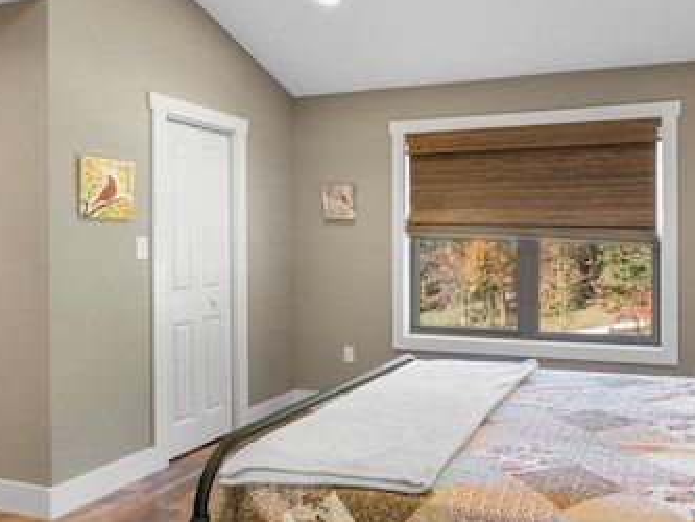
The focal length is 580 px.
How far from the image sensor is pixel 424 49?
3.73m

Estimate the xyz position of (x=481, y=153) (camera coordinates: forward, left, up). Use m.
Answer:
(3.94, -0.96, 0.76)

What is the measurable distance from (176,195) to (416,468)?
2.74 m

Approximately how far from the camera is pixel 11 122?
3.12 metres

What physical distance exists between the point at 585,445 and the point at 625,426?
237 millimetres

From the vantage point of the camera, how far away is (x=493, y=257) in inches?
161

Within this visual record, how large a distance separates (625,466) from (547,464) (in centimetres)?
20

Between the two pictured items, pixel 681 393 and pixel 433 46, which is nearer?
pixel 681 393

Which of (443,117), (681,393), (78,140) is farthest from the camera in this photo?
(443,117)

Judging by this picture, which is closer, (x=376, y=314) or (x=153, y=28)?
(x=153, y=28)

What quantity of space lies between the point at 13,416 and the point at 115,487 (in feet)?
2.03

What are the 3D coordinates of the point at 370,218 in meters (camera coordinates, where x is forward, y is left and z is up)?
(4.38, -0.21, 0.33)

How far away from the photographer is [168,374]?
3.67 meters

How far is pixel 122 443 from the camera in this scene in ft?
11.2

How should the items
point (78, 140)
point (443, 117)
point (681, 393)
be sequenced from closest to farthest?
1. point (681, 393)
2. point (78, 140)
3. point (443, 117)

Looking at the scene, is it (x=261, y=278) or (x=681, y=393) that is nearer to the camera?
(x=681, y=393)

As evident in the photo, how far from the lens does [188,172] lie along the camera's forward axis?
3.86m

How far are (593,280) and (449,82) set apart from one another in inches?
68.0

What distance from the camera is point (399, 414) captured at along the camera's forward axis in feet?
6.30

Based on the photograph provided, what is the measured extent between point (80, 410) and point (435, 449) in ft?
7.33

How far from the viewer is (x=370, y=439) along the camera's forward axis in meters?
1.72

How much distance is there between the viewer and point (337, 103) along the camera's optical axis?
4488 mm

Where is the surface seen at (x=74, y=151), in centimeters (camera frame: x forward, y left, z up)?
(314, 130, 55)
